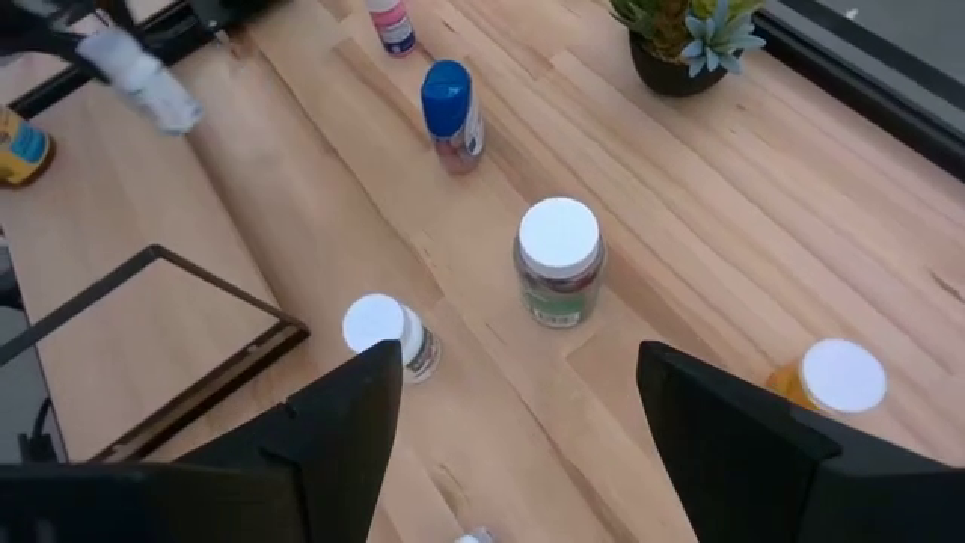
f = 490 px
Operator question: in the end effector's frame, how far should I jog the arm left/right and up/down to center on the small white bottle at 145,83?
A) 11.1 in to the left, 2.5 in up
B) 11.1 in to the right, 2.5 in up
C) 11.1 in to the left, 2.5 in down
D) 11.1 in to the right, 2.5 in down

A

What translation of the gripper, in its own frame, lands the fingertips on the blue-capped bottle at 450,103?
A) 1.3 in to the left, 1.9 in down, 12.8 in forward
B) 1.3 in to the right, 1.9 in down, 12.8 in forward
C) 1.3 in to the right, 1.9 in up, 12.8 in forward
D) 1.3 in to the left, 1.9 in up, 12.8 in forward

D

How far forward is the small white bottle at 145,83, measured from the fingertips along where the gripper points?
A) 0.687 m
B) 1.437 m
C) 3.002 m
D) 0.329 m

D

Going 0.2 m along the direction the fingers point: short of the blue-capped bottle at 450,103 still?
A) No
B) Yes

B

